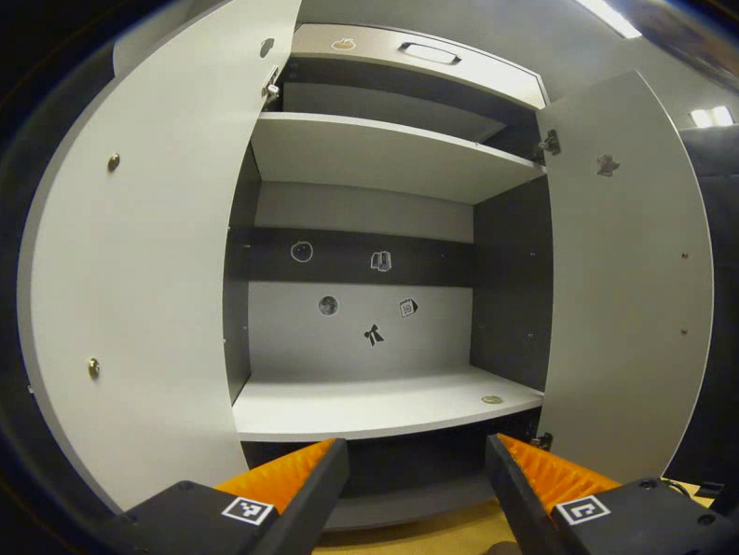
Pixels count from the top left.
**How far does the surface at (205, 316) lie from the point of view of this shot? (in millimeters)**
approximately 247 millimeters

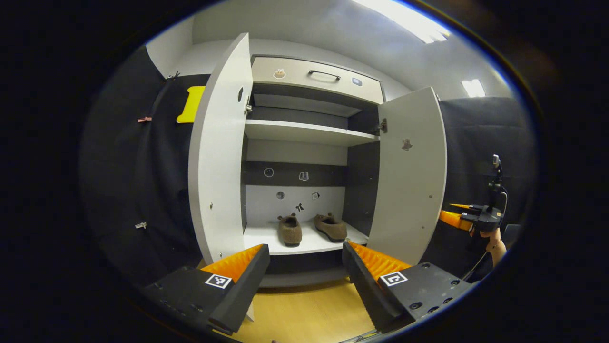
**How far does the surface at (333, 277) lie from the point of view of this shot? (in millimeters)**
approximately 498 millimeters

